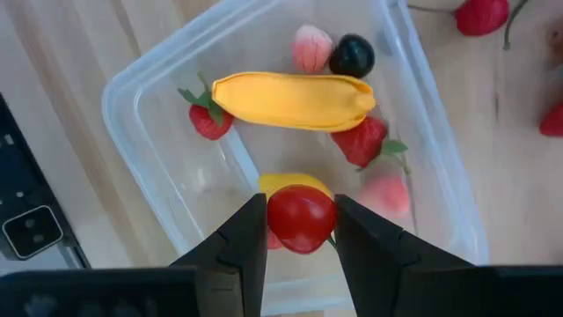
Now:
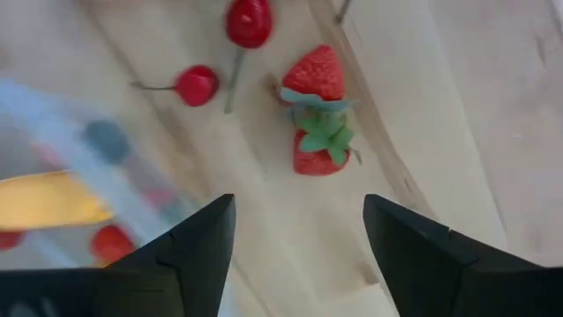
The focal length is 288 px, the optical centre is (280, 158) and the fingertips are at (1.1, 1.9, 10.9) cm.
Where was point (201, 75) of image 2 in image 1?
[496, 0]
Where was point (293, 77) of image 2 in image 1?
out of view
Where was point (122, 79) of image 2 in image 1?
out of view
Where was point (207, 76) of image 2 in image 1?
[502, 1]
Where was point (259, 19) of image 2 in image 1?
out of view
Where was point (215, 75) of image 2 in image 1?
[507, 2]
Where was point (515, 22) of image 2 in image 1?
out of view
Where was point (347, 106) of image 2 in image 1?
out of view
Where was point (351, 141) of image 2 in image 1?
out of view
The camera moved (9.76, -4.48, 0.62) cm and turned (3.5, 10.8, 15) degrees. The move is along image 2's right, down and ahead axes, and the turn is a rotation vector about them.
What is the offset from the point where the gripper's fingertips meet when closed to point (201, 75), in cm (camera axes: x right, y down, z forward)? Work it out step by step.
Match in image 1: (496, 0)
Lens distortion: small
With the camera's turn undone = (496, 0) rotated by (-3.5, -10.8, -15) degrees = (378, -1)
Parallax in x = 378 - 201 = 177 px
Pixels from centre = 378 - 280 = 98 px
Depth = (focal length * move right - pixels from centre * move ahead) / parallax = (288 * 9.76 - 98 * 0.62) / 177 = (2810.88 - 60.76) / 177 = 2750.12 / 177 = 15.5 cm
Right of the camera = (x - centre x) * depth / focal length = (201 - 280) * 15.5 / 288 = -4.3 cm
Down from the camera = (y - centre y) * depth / focal length = (75 - 158) * 15.5 / 288 = -4.5 cm
Offset = (right, down, depth) - fingertips = (-4.3, -4.5, 15.5) - (1.1, 1.9, 10.9) = (-5.4, -6.4, 4.6) cm
Between the fingers? no
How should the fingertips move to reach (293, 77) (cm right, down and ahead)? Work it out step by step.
Match in image 1: out of view, so can't triangulate
Depth ~ 14.6 cm
Right of the camera = (x - centre x) * depth / focal length = (293 - 280) * 14.6 / 288 = 0.7 cm
Down from the camera = (y - centre y) * depth / focal length = (77 - 158) * 14.6 / 288 = -4.1 cm
Offset = (right, down, depth) - fingertips = (0.7, -4.1, 14.6) - (1.1, 1.9, 10.9) = (-0.4, -6.0, 3.7) cm
Between the fingers? no
